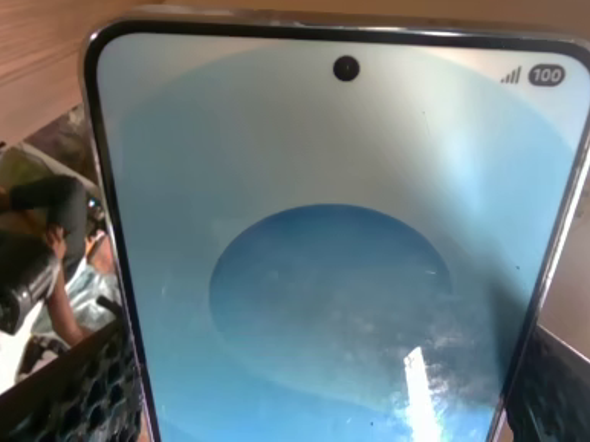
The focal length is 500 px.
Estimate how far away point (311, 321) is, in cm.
8.8
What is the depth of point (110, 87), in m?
0.07
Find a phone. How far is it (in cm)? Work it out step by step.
Pixel: (343, 156)
Edge pixels: (110, 227), (566, 227)
Size in pixels = 566 - 110 = 456 px
Physical size ≈ 7.4 cm
Distance from the camera = focal length × physical size / size in pixels = 500 × 7.4 / 456 = 8.1 cm
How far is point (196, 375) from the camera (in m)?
0.09
